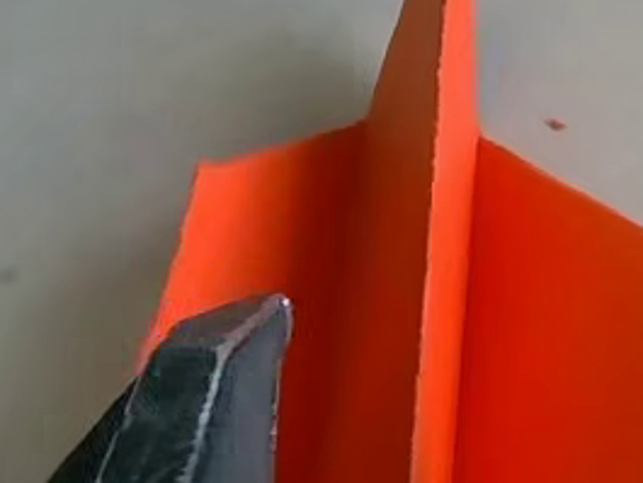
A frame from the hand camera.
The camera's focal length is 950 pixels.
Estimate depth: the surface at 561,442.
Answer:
approximately 118 millimeters
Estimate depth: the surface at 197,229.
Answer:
approximately 154 millimeters
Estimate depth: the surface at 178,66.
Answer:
approximately 192 millimeters
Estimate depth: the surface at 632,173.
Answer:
approximately 178 millimeters
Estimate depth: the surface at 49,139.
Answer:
approximately 182 millimeters
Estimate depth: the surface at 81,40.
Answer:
approximately 195 millimeters
